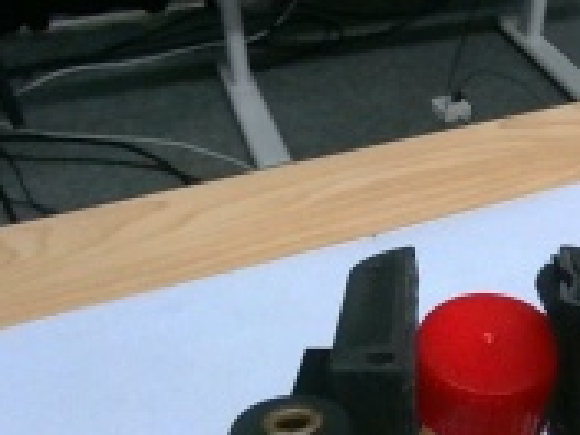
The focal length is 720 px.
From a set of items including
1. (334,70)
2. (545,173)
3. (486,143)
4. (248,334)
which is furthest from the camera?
(334,70)

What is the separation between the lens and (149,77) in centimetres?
184.1

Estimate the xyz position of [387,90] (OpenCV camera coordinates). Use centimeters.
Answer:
(23.2, -29.6, 170.0)

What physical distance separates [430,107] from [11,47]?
107.0cm

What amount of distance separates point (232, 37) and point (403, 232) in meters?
1.375

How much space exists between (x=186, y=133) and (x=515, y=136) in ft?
4.120

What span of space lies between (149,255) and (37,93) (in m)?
1.557

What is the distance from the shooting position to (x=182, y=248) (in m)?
0.359

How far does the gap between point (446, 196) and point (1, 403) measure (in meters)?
0.226

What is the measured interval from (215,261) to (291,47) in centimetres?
162.2

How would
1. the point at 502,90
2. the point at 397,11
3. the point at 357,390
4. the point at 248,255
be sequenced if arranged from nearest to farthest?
the point at 357,390, the point at 248,255, the point at 502,90, the point at 397,11

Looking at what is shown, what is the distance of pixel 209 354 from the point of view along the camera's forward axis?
0.277 meters

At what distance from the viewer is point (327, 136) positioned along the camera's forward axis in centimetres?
156.2

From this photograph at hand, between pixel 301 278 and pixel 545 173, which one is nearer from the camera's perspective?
pixel 301 278

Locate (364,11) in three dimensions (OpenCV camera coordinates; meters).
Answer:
(0.214, -0.572, 2.054)

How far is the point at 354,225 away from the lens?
0.362 m

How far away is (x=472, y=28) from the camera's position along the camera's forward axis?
1.932 metres

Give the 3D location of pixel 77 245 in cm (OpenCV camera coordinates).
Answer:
(-10.0, 1.5, 37.0)

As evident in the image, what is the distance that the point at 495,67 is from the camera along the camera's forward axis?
174.5 centimetres

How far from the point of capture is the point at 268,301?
29.7cm

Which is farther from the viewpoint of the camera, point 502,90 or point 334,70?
point 334,70

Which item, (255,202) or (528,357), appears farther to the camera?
(255,202)

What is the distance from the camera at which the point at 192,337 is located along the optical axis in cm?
28.5
